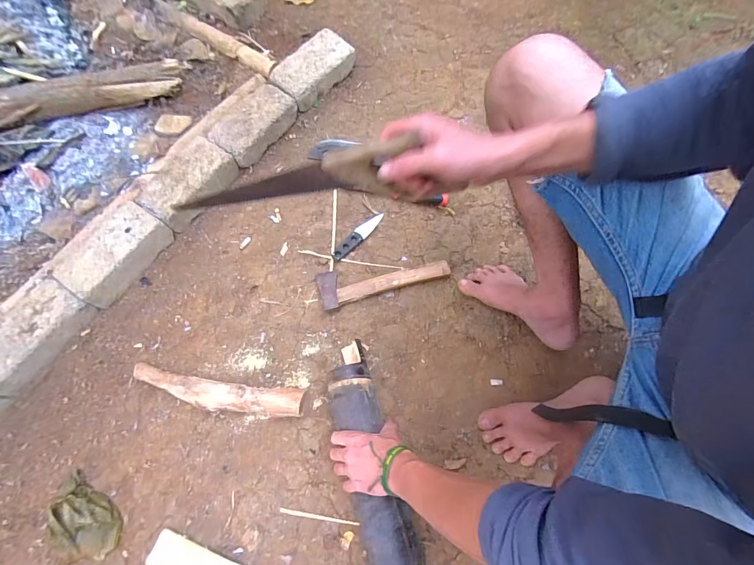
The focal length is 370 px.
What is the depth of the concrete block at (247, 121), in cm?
87.2
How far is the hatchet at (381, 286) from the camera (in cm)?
75.4
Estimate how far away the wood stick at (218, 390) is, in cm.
66.9
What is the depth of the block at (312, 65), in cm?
92.9
